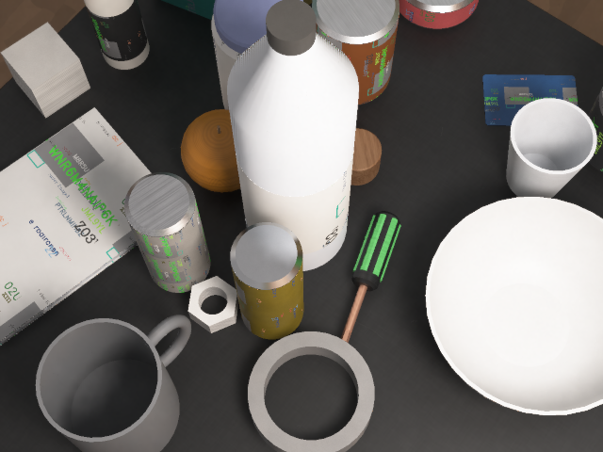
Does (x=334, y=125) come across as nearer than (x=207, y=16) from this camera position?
Yes

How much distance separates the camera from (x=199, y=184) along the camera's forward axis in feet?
2.833

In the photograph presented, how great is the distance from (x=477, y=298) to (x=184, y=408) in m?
0.261

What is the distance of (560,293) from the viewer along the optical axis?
848mm

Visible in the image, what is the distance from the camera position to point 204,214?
885 millimetres

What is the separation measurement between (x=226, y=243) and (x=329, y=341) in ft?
0.435

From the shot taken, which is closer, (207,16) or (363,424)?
(363,424)

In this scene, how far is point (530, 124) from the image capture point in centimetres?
86.2

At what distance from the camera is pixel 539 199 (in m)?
0.818

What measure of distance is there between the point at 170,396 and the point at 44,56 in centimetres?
33.6

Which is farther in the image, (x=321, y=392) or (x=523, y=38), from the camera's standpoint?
(x=523, y=38)

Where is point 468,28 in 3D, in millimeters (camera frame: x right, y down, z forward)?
(160, -189, 959)

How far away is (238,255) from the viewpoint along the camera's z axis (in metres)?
0.726

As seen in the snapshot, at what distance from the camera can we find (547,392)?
803mm

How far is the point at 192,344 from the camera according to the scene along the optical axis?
0.839 meters

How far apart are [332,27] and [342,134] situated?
195mm

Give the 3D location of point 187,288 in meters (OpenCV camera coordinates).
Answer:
(-0.097, 0.053, 0.845)
